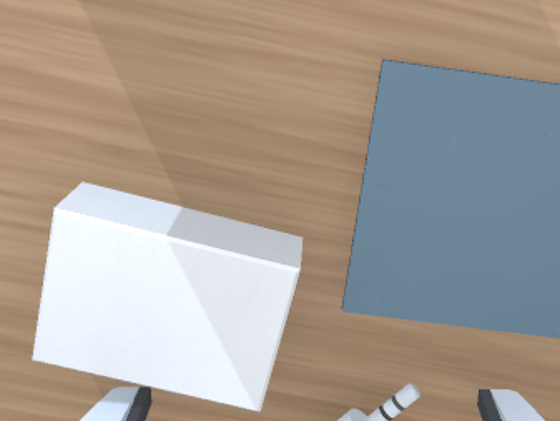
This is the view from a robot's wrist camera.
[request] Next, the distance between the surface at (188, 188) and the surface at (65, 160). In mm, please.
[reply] 24 mm.
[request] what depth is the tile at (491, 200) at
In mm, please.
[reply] 135 mm.
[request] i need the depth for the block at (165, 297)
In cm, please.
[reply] 12.9 cm.
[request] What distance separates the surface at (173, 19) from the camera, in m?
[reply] 0.130 m.
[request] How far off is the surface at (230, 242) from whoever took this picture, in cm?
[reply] 13.0 cm.
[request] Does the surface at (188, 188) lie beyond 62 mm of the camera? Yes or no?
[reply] Yes.
